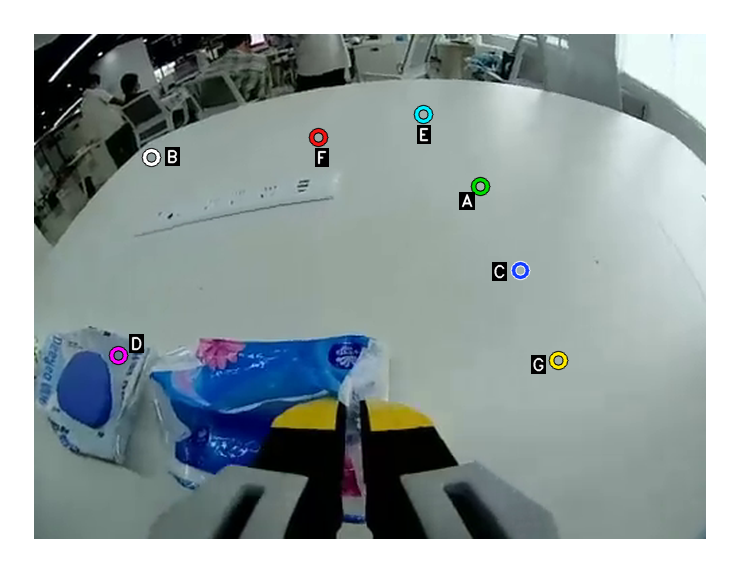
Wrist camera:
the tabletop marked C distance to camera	8.1 inches
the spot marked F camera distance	16.0 inches
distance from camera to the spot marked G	6.1 inches
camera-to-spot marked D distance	6.6 inches
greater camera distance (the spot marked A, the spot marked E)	The spot marked E
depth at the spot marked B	21.7 inches
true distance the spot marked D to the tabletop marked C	13.5 inches
